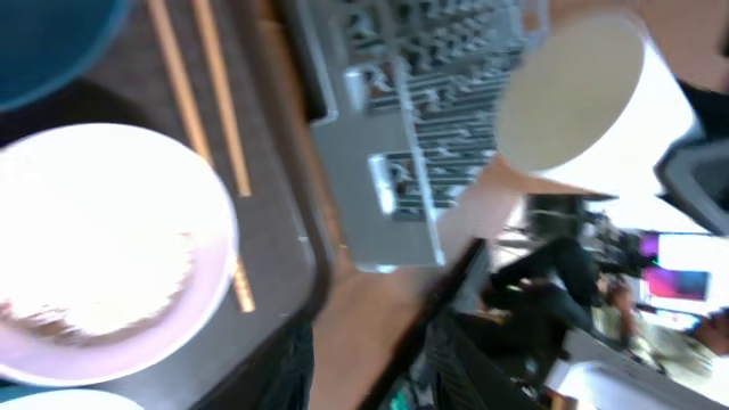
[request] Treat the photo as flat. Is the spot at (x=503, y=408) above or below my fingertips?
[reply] Below
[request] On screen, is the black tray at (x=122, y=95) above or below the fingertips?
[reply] Above
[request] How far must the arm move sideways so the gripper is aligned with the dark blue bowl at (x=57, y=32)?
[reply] Left by 140 millimeters
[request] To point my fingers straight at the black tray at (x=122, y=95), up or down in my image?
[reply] Up
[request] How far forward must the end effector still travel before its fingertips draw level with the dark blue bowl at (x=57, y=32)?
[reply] 113 millimeters
